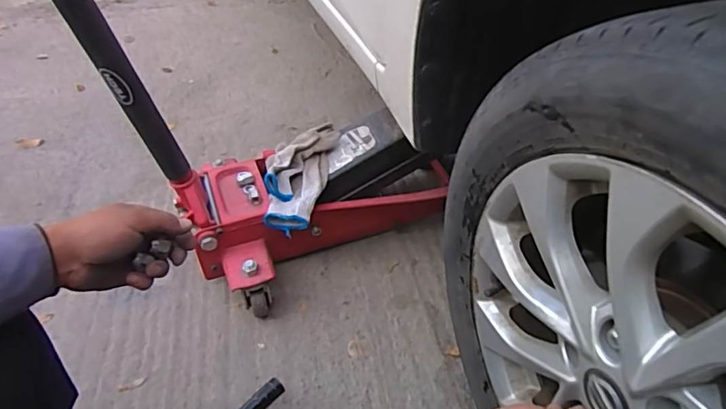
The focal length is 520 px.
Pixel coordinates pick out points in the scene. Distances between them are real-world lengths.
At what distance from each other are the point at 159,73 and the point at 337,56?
500mm

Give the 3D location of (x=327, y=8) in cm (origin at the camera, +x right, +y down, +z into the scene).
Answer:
(-6.4, -35.4, 94.4)

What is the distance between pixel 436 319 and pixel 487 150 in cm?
45.4

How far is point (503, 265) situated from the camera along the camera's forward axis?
562mm

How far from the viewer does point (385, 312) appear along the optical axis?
0.914 metres

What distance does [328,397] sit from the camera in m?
0.804

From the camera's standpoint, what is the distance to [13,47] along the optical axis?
1.550 metres

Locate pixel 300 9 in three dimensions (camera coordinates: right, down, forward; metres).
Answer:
(-0.208, -0.645, 1.732)

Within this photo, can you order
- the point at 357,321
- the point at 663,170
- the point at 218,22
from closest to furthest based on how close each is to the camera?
the point at 663,170, the point at 357,321, the point at 218,22

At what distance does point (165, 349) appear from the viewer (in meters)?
0.857

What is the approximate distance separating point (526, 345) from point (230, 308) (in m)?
0.532

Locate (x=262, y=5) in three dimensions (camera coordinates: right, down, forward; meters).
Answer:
(-0.342, -0.675, 1.769)

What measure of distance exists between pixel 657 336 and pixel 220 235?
653mm

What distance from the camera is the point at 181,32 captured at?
5.229ft

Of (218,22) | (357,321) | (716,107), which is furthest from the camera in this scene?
(218,22)

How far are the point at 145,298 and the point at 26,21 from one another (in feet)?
4.203

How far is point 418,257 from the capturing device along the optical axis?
1030mm

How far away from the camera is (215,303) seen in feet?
3.021

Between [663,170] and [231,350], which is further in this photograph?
[231,350]

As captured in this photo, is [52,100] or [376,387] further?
[52,100]

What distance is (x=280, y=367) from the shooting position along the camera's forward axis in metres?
0.835

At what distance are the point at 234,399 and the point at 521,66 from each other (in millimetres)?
633

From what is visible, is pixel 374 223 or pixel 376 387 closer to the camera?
pixel 376 387
